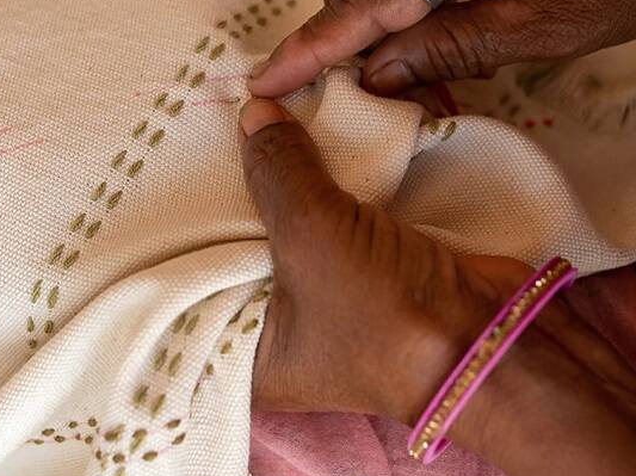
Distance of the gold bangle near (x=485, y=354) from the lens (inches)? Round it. 14 in
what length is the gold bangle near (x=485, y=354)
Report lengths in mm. 59 mm
